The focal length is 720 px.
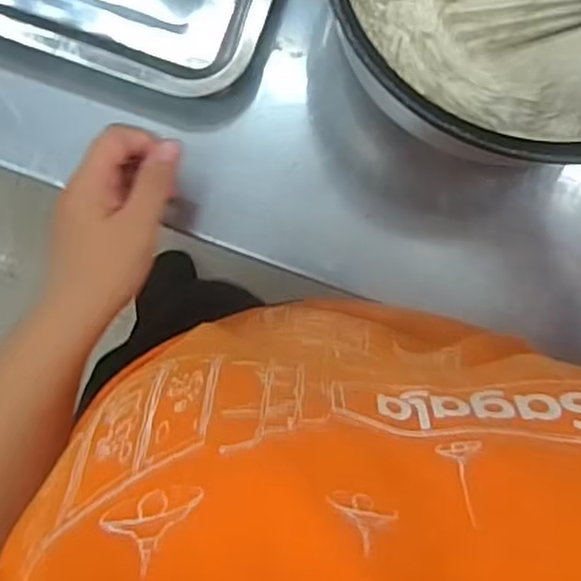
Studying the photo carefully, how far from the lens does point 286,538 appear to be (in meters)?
0.224

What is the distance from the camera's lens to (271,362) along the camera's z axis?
0.972ft

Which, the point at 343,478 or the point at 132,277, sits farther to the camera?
the point at 132,277

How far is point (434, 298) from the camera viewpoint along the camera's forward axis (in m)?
0.473

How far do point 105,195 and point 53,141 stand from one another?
108 millimetres

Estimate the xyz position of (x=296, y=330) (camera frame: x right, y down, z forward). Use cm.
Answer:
(0.3, 1.6, 37.4)

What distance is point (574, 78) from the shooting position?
1.379 ft

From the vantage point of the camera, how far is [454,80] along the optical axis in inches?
16.23

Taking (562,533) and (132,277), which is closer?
(562,533)

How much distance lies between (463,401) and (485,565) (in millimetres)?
63

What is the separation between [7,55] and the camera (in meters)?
0.469

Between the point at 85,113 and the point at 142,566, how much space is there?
0.320 metres

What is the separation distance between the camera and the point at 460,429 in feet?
0.844

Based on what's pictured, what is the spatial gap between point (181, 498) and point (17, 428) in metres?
0.172

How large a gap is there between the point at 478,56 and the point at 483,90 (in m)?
0.021

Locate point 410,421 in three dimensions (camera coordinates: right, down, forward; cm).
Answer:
(4.1, 4.1, 26.5)

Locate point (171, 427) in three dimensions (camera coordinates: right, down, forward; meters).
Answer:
(-0.040, 0.043, 0.259)

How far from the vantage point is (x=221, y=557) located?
223 mm

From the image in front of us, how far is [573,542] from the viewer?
224mm

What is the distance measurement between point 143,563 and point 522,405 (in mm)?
133
